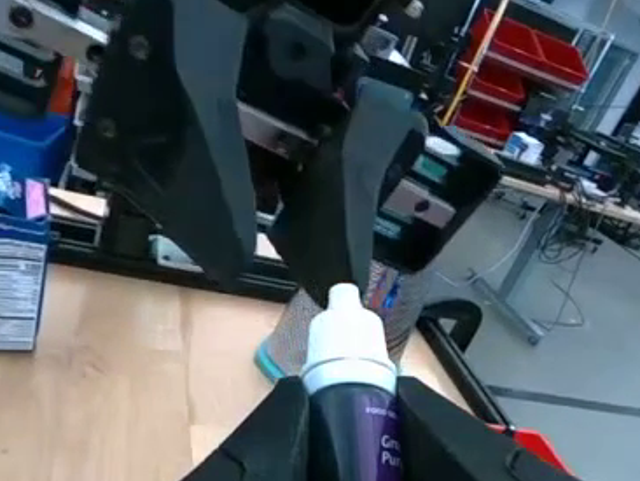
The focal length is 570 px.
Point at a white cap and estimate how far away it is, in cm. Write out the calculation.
Location: (345, 333)
Edge pixels: (306, 339), (383, 338)
Apparent span = √((383 − 306)² + (339 − 338)²) = 77 px
Actual span ≈ 1.5 cm
Depth = focal length × actual span / apparent span = 570 × 1.5 / 77 = 11.1 cm
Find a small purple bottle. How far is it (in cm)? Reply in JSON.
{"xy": [354, 457], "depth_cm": 9.4}
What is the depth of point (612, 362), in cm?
307.1
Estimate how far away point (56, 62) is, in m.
0.175
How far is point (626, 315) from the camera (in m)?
3.825
